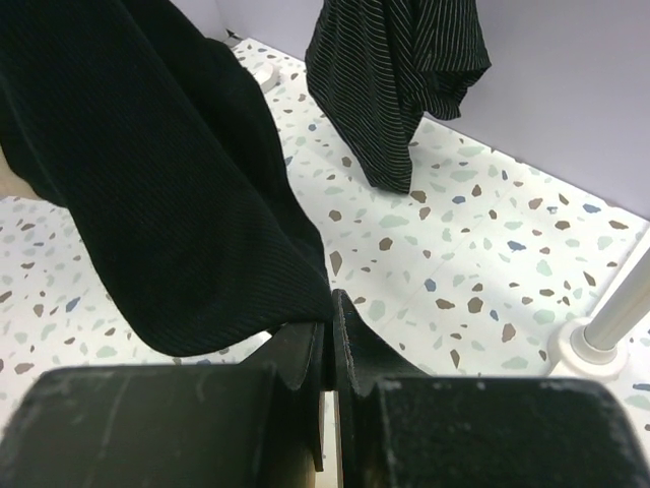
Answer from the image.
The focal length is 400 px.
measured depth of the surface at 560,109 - 428 millimetres
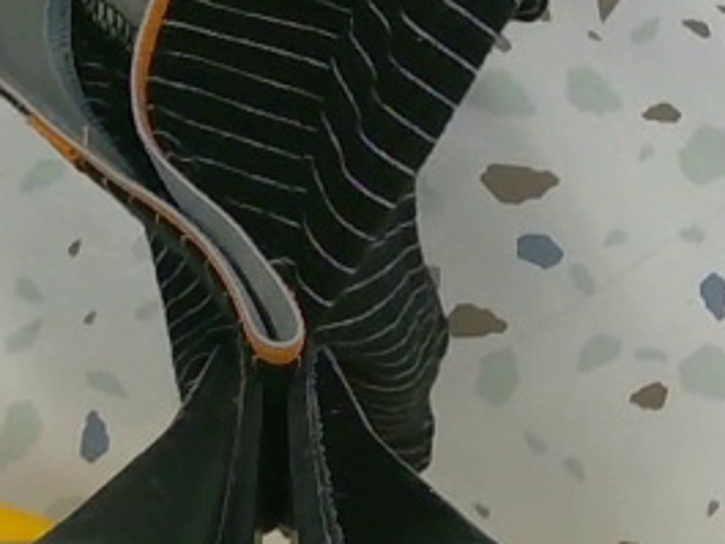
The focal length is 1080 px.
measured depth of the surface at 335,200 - 140 millimetres
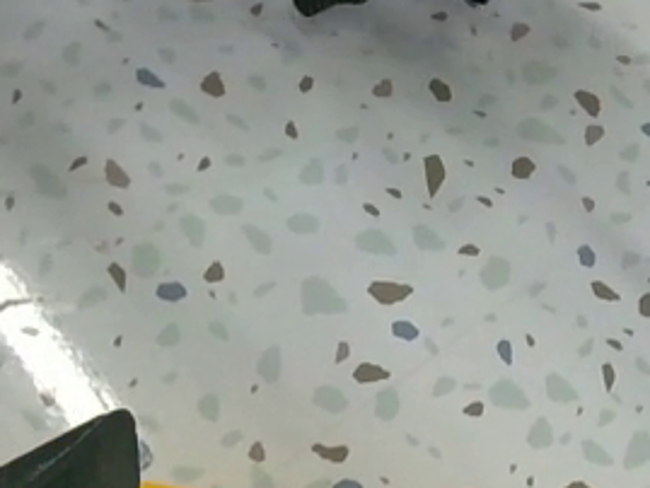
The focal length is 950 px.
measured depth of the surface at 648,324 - 570 millimetres
